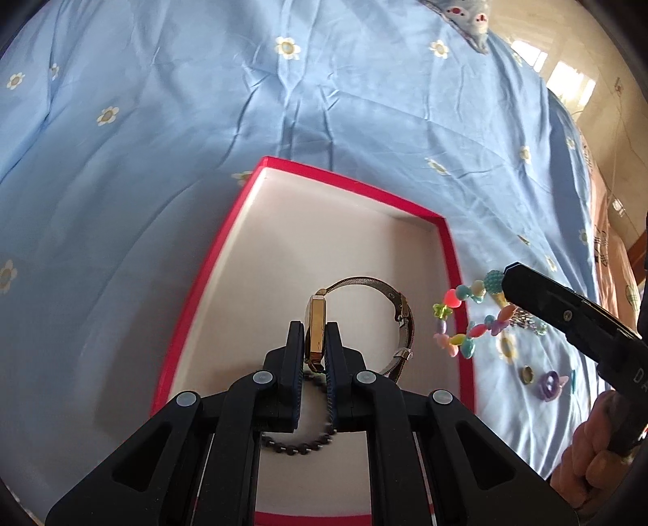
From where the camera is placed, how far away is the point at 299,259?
0.683ft

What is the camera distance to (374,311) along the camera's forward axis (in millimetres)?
199

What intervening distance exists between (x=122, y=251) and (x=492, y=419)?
35.8cm

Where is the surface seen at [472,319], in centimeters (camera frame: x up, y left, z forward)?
(-5.6, -16.9, 22.0)

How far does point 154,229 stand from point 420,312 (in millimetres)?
241

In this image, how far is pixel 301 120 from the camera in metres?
0.350

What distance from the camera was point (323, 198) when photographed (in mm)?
255

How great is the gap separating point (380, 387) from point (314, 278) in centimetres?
13.4

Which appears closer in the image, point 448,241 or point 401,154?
point 448,241

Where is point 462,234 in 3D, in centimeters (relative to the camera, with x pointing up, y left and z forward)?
(4.2, -19.8, 28.6)

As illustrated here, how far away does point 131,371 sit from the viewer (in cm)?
11.8

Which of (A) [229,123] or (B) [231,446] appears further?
(A) [229,123]

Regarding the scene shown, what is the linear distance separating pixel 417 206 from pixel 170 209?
252 mm

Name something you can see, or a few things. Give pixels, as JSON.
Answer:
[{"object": "mesh strap", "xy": [369, 281]}, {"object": "dark bead chain", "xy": [301, 448]}]

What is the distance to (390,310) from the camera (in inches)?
7.96

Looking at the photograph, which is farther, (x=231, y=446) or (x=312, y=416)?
(x=312, y=416)

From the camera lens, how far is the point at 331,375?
0.272 feet

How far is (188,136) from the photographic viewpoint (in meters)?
0.289
